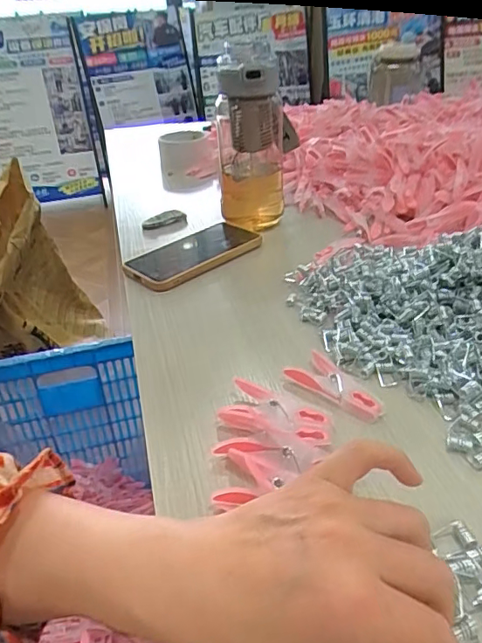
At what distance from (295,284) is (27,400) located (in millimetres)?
753

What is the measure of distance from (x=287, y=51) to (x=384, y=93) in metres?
1.549

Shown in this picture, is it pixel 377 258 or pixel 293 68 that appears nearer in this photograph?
pixel 377 258

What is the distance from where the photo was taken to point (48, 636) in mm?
778

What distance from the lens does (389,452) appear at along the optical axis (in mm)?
238

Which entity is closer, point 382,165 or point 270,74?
point 270,74

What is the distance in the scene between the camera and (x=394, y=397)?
1.245 ft

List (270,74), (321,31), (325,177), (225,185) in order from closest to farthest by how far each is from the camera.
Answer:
(270,74)
(225,185)
(325,177)
(321,31)

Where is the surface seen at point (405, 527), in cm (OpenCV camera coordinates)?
(7.2, 9.0, 22.3)

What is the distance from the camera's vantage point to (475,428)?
34.2cm

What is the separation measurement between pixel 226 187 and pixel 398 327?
31.2 centimetres

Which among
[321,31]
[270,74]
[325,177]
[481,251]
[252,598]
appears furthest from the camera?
[321,31]

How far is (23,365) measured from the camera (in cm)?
101.7

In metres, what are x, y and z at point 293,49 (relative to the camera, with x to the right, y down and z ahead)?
(0.267, -1.373, 2.564)

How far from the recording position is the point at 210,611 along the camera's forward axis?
0.652 feet

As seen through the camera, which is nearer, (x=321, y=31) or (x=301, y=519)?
(x=301, y=519)

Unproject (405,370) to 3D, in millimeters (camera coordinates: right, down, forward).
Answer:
(127, 38, 391)

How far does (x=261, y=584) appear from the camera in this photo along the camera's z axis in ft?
0.644

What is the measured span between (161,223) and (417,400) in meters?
0.423

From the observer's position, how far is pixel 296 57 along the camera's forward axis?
8.450ft

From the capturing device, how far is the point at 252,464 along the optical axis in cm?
31.5

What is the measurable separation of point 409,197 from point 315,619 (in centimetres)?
54.6

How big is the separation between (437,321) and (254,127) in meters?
0.326
